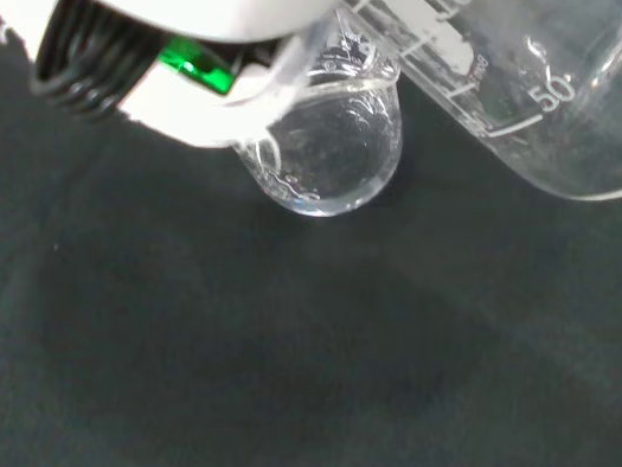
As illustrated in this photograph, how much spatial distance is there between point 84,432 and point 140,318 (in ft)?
0.155

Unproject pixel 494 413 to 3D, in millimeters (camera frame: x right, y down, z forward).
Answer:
(65, 64, 257)

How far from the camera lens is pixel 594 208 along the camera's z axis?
27.4 centimetres

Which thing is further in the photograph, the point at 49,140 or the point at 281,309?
the point at 49,140

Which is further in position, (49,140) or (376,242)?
(49,140)

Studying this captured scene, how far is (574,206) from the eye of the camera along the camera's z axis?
275 millimetres

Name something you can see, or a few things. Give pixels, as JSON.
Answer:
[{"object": "standing beaker", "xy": [327, 154]}, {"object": "held beaker", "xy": [556, 74]}]

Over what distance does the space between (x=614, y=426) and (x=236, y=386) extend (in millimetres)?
135

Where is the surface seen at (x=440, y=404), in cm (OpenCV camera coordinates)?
(4.7, 6.2, 26.2)

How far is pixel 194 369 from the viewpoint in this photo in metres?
0.283

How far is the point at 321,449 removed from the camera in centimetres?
26.4

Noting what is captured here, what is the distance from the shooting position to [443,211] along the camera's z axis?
28.4 cm

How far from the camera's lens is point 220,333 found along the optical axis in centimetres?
28.5

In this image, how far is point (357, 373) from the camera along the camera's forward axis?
270 mm

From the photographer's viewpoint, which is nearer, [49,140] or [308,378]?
[308,378]

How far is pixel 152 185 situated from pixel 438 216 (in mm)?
122

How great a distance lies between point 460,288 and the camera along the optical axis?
0.896ft

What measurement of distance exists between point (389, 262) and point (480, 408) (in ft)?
0.208
